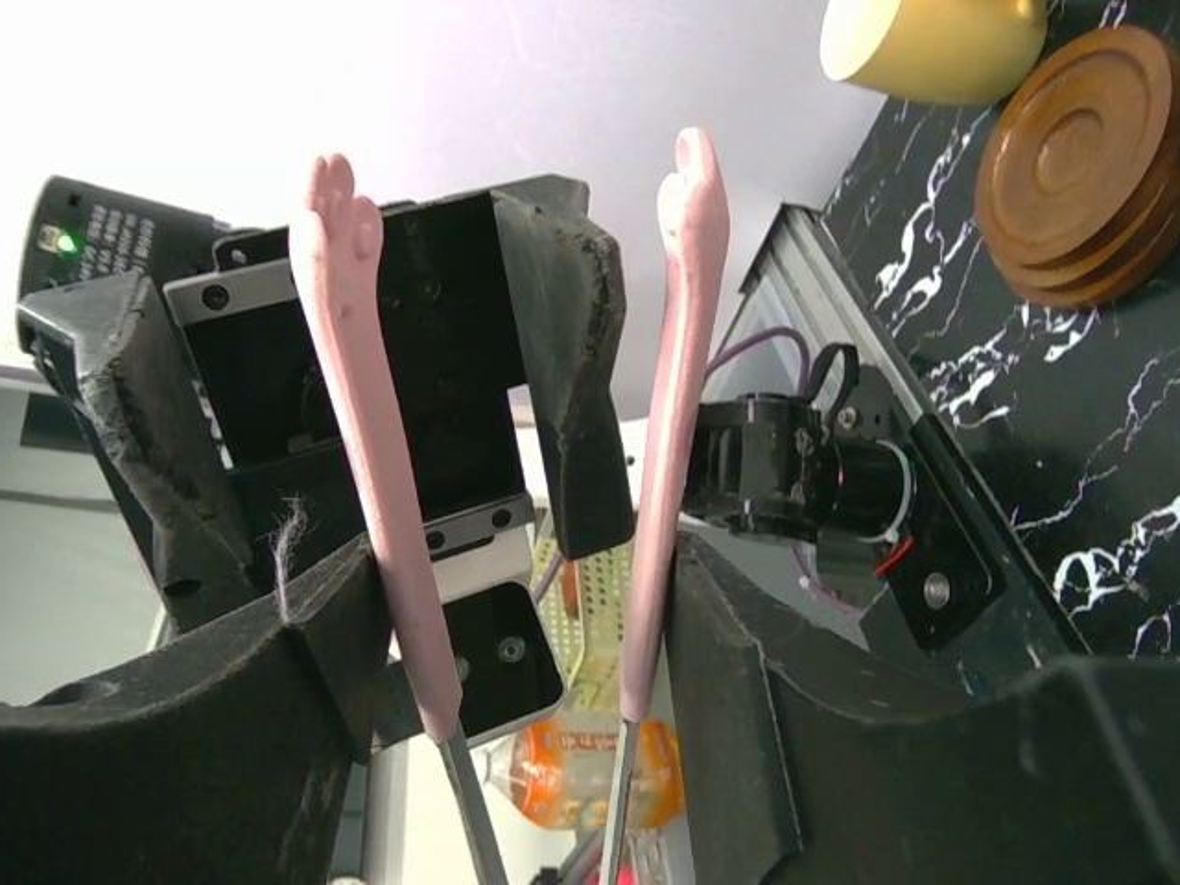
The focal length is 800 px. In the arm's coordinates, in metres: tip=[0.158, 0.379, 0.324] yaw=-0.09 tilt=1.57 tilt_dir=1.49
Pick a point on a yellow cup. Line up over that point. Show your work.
Yellow cup: at (926, 50)
Going straight down, the gripper lands at: (525, 545)
Error right in the picture ≈ -0.005 m (measured parallel to the ground, though from here the point appears right of the landing spot)
Error up in the picture ≈ 0.357 m
Picture right, in the arm's axes = (cos(yaw), sin(yaw)) = (cos(-0.09), sin(-0.09)) = (0.996, -0.090)
Picture up, in the arm's axes = (-sin(yaw), cos(yaw)) = (0.090, 0.996)
Move = error right × picture right + error up × picture up = -0.005 × (0.996, -0.090) + 0.357 × (0.090, 0.996) = (0.027, 0.356) m
New position = tip + move = (0.158, 0.379) + (0.027, 0.356) = (0.185, 0.735) m
Distance to move = √(0.027² + 0.356²) = 0.357 m
Lined up before moving (within 0.02 m)? 0.357 ≥ 0.02, so no
